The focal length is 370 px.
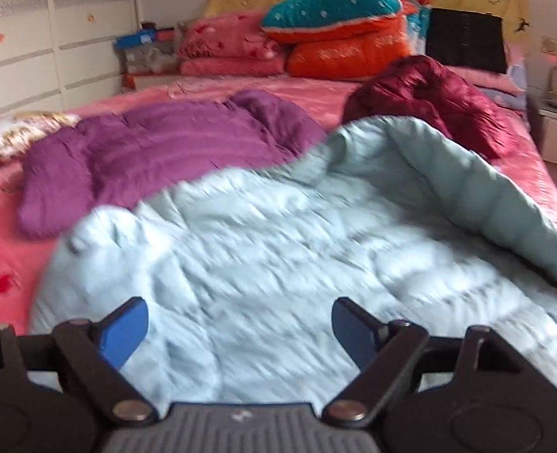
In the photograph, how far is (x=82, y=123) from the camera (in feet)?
1.860

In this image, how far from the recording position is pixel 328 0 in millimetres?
1208

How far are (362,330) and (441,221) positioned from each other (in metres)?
0.322

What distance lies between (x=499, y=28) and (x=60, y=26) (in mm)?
2540

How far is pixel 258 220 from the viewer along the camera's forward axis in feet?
1.198

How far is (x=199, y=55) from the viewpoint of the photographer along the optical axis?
1713 millimetres

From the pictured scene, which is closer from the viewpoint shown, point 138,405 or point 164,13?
point 138,405

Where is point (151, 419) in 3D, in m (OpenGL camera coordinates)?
(-0.022, -0.035, -0.056)

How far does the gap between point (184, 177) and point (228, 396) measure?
31.8 cm

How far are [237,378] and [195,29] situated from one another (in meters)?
1.918

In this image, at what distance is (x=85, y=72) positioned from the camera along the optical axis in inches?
84.03

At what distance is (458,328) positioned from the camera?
10.21 inches

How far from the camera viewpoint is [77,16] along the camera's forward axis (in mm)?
1924

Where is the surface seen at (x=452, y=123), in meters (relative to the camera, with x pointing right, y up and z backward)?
(0.296, 0.168, -0.544)

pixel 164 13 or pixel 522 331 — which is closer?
pixel 522 331

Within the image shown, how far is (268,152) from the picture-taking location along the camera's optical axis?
543 millimetres

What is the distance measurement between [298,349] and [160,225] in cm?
18.0

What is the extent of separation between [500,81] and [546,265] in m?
1.223

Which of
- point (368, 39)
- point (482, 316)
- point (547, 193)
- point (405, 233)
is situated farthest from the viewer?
point (368, 39)

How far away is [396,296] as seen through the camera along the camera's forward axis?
0.298 m

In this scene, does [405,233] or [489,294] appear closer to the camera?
[489,294]

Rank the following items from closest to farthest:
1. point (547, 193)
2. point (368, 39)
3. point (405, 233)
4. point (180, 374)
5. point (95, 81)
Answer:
point (180, 374), point (405, 233), point (547, 193), point (368, 39), point (95, 81)

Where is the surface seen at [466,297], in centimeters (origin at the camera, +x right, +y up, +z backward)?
(16.9, -6.3, -29.2)
